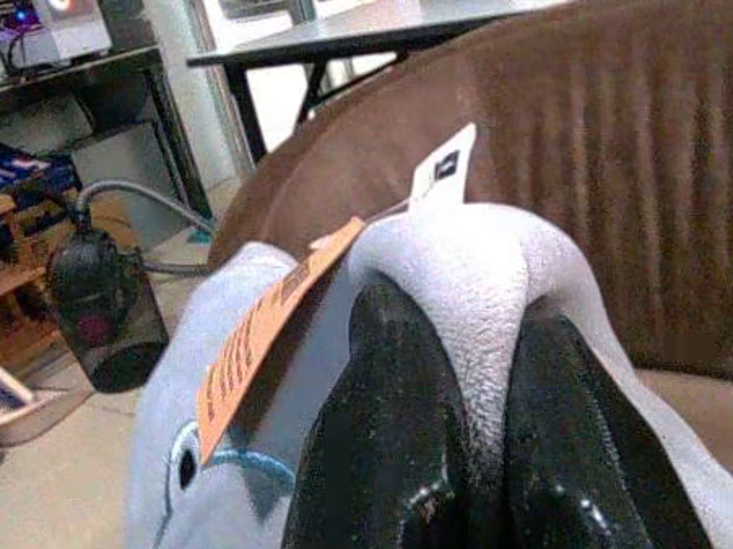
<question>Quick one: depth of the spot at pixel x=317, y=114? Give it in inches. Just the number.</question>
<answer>27.4</answer>
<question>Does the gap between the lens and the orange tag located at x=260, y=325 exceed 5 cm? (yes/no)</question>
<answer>Yes.</answer>
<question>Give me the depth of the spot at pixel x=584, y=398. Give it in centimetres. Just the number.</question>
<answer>6.7</answer>
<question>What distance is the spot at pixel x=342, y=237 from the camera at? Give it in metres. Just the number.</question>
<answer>0.112</answer>
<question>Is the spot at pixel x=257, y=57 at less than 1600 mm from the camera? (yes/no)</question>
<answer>Yes.</answer>
